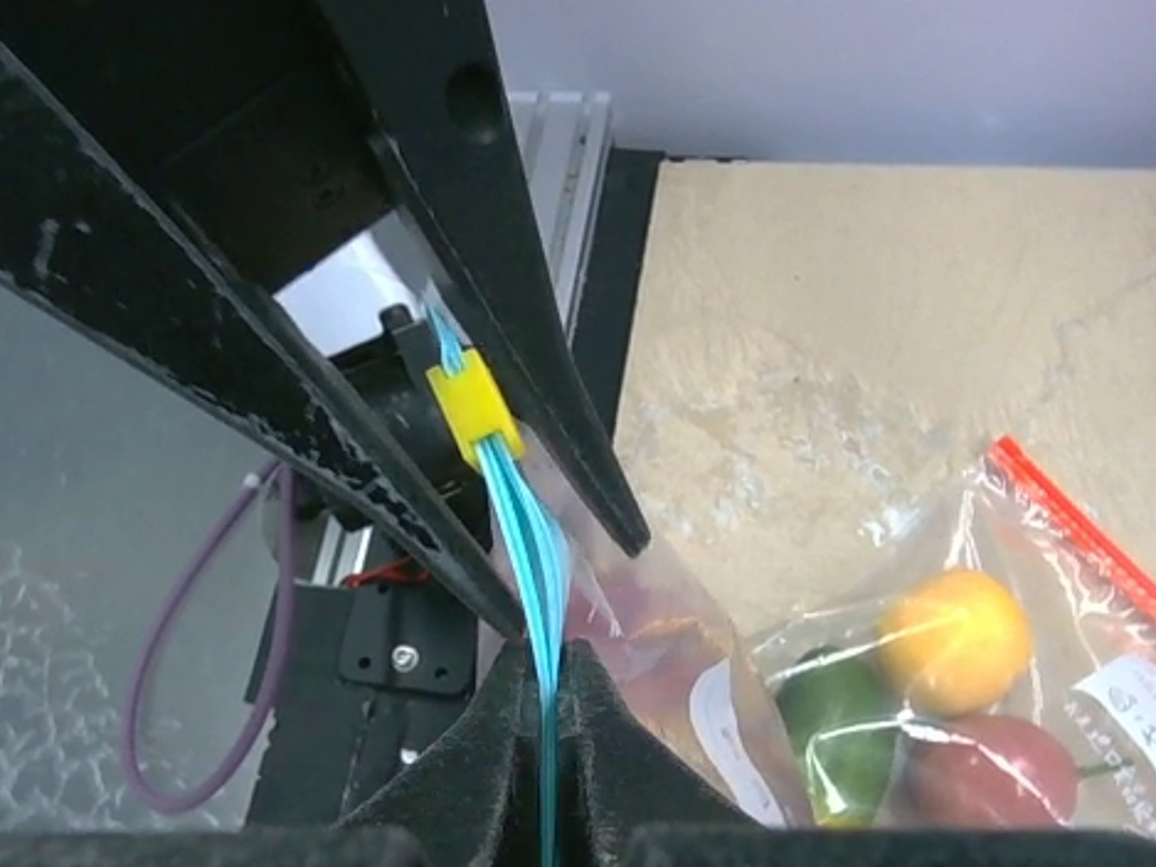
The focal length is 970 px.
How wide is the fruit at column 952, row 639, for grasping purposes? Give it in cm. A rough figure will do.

6 centimeters

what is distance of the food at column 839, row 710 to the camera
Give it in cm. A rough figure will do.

40 centimeters

